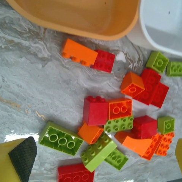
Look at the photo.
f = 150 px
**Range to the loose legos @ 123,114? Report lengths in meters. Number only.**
0.269

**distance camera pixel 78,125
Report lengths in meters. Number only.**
0.265

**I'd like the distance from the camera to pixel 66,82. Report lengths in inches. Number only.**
9.6

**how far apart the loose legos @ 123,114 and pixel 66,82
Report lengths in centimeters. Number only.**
11.6

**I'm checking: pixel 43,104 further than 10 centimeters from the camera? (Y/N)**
Y.

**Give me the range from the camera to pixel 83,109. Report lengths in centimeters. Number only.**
26.1

